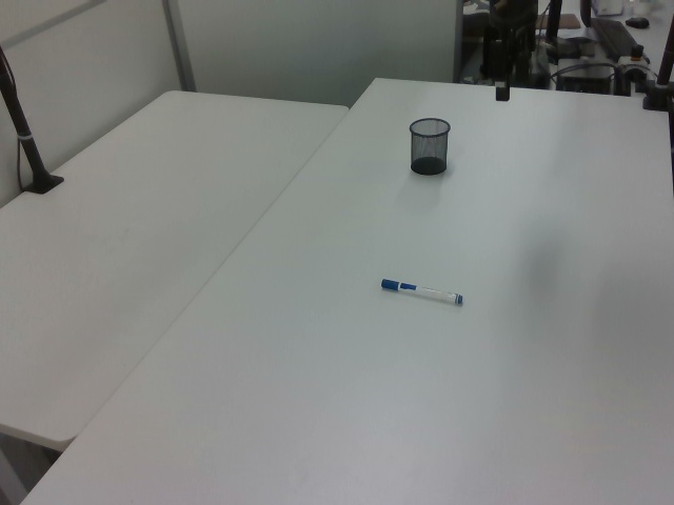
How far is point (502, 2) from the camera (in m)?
0.991
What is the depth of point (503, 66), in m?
1.004
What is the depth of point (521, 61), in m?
1.103
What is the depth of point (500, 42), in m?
0.995
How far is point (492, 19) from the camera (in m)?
1.019
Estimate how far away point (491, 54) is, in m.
1.007
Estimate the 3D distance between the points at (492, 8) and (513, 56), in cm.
8.1
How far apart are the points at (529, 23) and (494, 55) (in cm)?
7.1
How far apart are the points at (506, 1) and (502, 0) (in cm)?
1.4
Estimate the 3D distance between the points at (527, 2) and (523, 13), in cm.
1.5
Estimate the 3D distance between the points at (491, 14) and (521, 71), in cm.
13.6
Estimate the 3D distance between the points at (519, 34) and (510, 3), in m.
0.066
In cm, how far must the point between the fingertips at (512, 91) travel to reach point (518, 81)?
4.3
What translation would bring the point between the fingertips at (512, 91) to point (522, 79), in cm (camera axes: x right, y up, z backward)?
2.5, 2.6, -2.4
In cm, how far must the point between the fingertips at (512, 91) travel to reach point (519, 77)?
4.4
